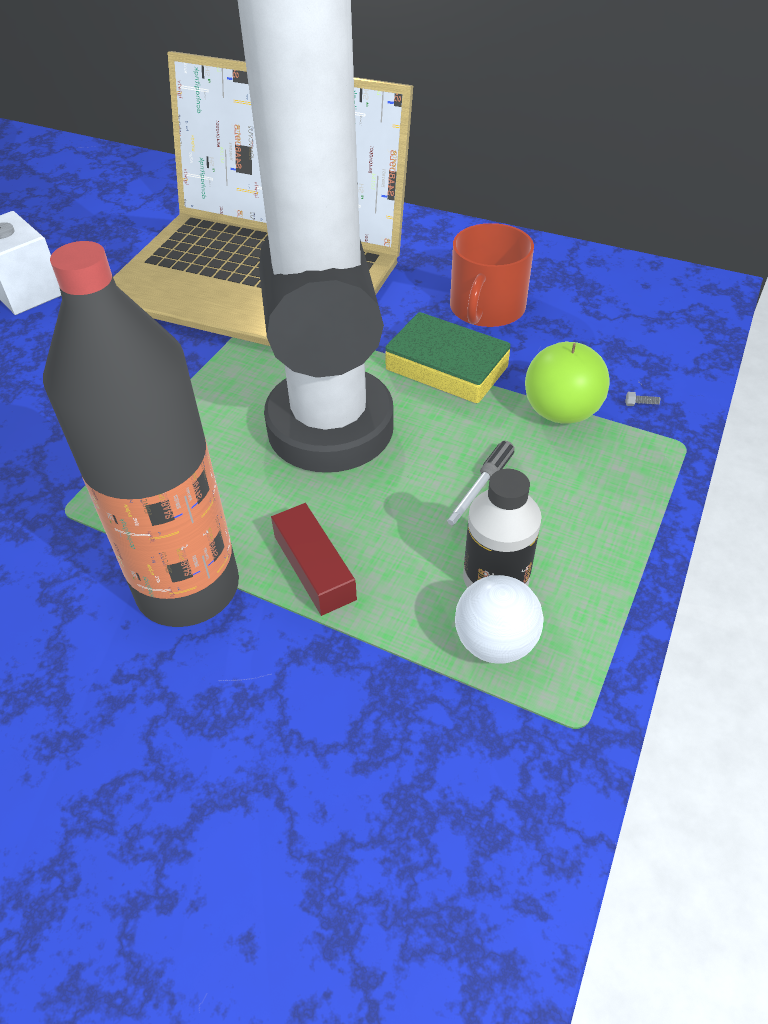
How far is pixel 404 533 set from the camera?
72.8 centimetres

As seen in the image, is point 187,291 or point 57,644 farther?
point 187,291

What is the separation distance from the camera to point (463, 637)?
2.018ft

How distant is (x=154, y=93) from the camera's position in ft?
4.156

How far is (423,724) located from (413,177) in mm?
859

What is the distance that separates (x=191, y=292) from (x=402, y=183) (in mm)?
275

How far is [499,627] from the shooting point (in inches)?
23.41

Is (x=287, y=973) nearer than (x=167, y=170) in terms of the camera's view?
Yes

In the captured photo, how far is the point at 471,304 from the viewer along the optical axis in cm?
86.9

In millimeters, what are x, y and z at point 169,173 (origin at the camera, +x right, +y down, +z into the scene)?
(-307, -484, 1177)

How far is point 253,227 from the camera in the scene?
1.049 m

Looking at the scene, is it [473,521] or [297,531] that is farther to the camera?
[297,531]

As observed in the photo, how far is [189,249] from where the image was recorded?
3.339 ft

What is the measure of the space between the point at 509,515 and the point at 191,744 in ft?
0.946

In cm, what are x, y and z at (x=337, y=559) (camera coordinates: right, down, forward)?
(-3.8, 3.9, 67.2)

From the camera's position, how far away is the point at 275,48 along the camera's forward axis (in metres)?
0.522

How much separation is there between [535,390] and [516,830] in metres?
0.405
